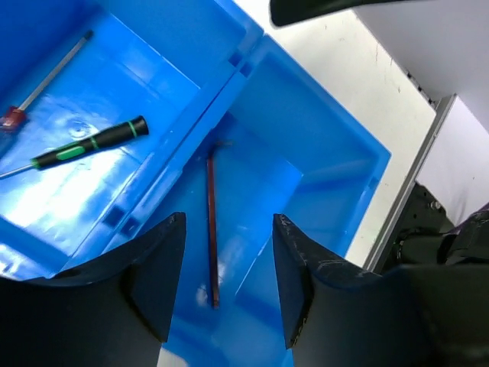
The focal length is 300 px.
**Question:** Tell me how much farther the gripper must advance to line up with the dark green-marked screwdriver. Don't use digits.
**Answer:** twelve centimetres

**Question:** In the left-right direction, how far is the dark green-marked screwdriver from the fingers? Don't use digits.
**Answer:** left ten centimetres

